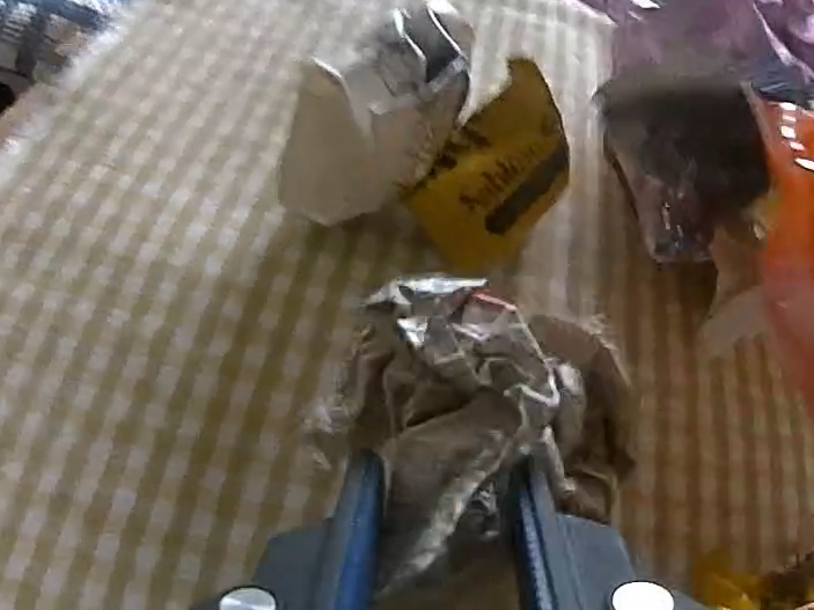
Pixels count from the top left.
[request] i wonder if the yellow packet at pixel (x=500, y=171) is wider than 1.7 centimeters
(1) No (2) Yes
[reply] 2
[request] Camera-to-yellow packet at pixel (x=500, y=171) range?
(1) 13.1 centimeters (2) 20.6 centimeters (3) 8.3 centimeters
[reply] 2
[request] What length does the yellow packet at pixel (x=500, y=171) have?
(1) 5.6 centimeters (2) 11.5 centimeters
[reply] 1
